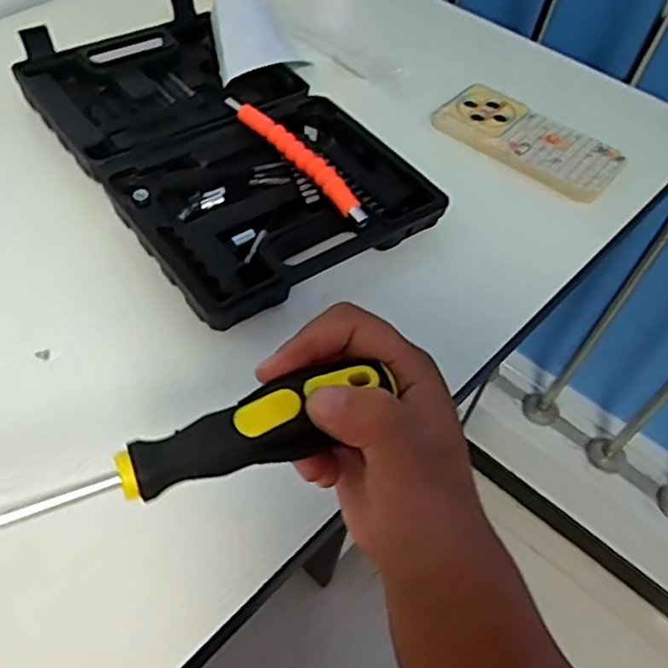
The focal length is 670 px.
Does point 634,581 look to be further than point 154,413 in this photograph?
Yes

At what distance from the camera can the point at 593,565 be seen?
1.21m

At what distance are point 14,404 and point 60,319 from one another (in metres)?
0.07

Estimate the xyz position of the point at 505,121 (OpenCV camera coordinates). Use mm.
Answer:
(147, -187, 601)

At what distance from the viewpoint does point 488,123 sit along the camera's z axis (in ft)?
1.97

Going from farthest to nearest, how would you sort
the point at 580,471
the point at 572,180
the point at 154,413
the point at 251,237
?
the point at 580,471 > the point at 572,180 > the point at 251,237 > the point at 154,413

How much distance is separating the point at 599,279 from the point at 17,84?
811 mm

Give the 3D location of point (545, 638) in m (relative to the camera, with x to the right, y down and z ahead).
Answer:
(0.096, 0.141, 0.323)

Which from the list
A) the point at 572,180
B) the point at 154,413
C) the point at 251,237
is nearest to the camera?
the point at 154,413

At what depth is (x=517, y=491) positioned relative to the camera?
124.9 centimetres

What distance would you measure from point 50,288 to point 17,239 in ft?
0.19

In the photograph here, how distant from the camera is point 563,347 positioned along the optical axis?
3.820 ft

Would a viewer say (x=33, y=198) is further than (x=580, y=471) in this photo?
No

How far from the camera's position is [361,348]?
0.26 metres

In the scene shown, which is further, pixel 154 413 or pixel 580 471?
pixel 580 471

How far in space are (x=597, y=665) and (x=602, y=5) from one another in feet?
3.34

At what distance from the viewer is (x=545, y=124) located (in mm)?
608

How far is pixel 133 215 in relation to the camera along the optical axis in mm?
454

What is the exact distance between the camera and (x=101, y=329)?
0.45 metres

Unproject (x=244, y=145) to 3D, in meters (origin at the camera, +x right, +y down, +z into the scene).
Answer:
(-0.073, -0.150, 0.527)

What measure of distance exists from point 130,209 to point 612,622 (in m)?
1.10

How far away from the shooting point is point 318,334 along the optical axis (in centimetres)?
25.4

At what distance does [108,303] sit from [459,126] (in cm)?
34.1
